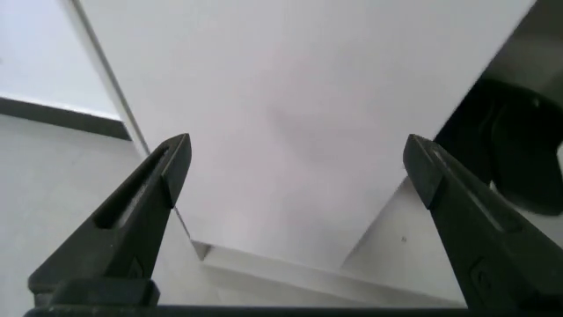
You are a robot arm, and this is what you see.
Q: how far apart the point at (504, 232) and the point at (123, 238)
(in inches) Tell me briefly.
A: Straight-line distance, the point at (504, 232) to the point at (123, 238): 3.8 in.
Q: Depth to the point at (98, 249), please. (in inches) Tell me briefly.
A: Relative to the camera, the point at (98, 249) sits at a depth of 2.6 in.
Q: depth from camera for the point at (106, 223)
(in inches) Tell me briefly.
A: From the lens, the point at (106, 223) is about 3.0 in away.
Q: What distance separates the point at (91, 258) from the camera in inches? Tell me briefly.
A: In camera coordinates, the point at (91, 258) has a depth of 2.6 in.
